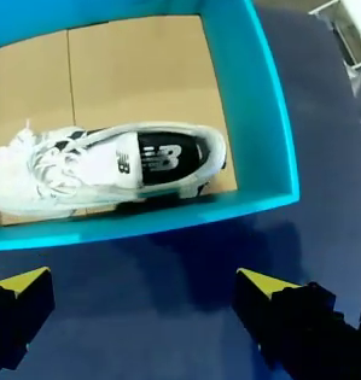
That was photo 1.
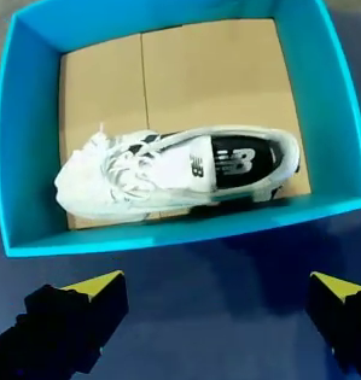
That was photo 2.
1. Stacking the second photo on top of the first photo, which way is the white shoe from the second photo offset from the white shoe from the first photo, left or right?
right
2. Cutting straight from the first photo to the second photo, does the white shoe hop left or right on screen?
right
